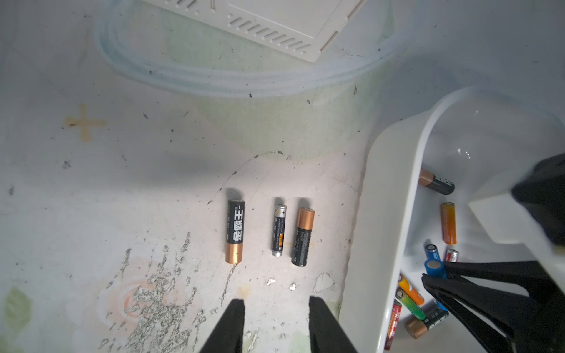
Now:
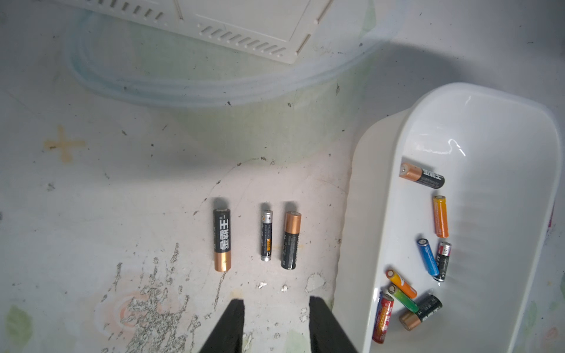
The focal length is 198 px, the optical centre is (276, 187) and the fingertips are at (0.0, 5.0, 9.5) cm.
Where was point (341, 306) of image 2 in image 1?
[351, 309]
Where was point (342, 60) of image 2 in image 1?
[361, 63]
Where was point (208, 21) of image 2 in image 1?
[239, 12]
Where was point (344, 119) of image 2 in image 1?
[360, 120]
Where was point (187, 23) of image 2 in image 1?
[217, 13]
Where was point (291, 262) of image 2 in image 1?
[302, 258]
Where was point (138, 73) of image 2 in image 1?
[164, 58]
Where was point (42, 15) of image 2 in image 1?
out of view
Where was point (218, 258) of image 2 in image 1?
[230, 249]
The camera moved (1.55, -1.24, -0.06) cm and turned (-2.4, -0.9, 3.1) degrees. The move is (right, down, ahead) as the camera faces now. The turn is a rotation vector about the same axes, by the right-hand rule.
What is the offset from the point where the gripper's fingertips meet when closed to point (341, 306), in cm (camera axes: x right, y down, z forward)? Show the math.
Same point in image 1: (351, 309)
Lens distortion: small
Without the rotation = (351, 309) rotated by (2.4, 0.9, -3.1) degrees = (359, 294)
Parallax in x = 359 - 341 = 18 px
Pixels from centre = 359 - 276 = 83 px
Depth = (focal length * move right - pixels from centre * move ahead) / parallax = (198 * 1.55 - 83 * (-0.06)) / 18 = (306.9 - (-4.98)) / 18 = 311.88 / 18 = 17.3 cm
Right of the camera ≈ 5.7 cm
Down from the camera ≈ 9.7 cm
From the fingertips = (right, down, depth) - fingertips = (5.7, 9.7, 17.3) - (0.0, 5.0, 9.5) = (5.7, 4.7, 7.8) cm
Between the fingers? no
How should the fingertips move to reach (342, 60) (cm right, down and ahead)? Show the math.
Same point in image 1: (361, 63)
Lens distortion: small
Without the rotation = (361, 63) rotated by (2.4, 0.9, -3.1) degrees = (360, 46)
Parallax in x = 360 - 342 = 18 px
Pixels from centre = 360 - 276 = 84 px
Depth = (focal length * move right - pixels from centre * move ahead) / parallax = (198 * 1.55 - 84 * (-0.06)) / 18 = (306.9 - (-5.04)) / 18 = 311.94 / 18 = 17.3 cm
Right of the camera ≈ 5.8 cm
Down from the camera ≈ -10.4 cm
From the fingertips = (right, down, depth) - fingertips = (5.8, -10.4, 17.3) - (0.0, 5.0, 9.5) = (5.8, -15.4, 7.8) cm
Between the fingers? no
